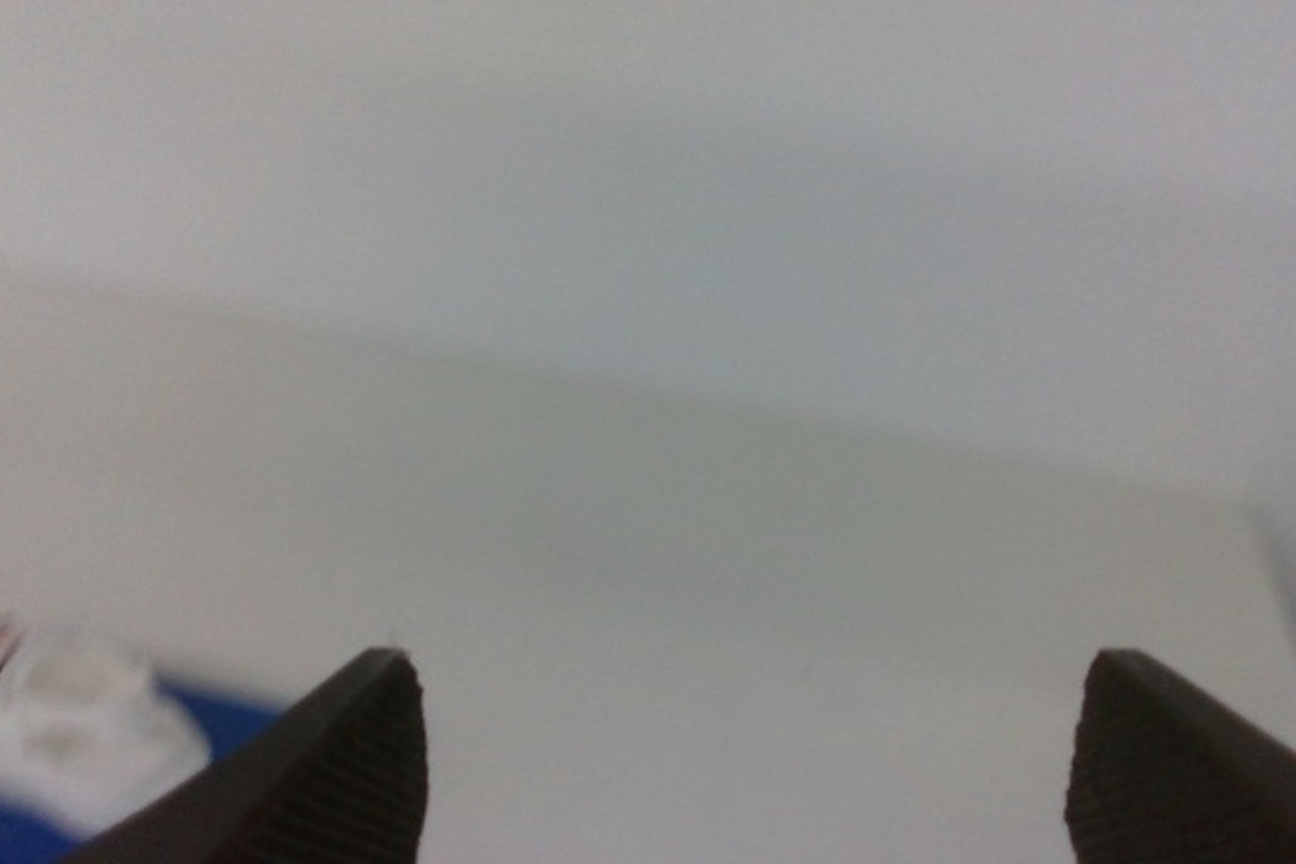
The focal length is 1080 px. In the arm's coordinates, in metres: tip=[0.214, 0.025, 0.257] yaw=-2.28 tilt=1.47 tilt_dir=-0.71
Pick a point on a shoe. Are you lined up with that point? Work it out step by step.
Shoe: at (51, 706)
Spot straight below the gripper: below the picture
Error right in the picture ~ -0.227 m
Error up in the picture ~ 0.203 m
Picture right, in the arm's axes = (cos(yaw), sin(yaw)) = (cos(-2.28), sin(-2.28)) = (-0.651, -0.759)
Picture up, in the arm's axes = (-sin(yaw), cos(yaw)) = (0.759, -0.651)
Move = error right * picture right + error up * picture up = -0.227 * (-0.651, -0.759) + 0.203 * (0.759, -0.651) = (0.302, 0.040) m
Goal = tip + move = (0.214, 0.025) + (0.302, 0.040) = (0.516, 0.065) m
Length of the move = sqrt(0.302**2 + 0.040**2) = 0.305 m
Lined up (within 0.02 m)? 0.305 >= 0.02, so no
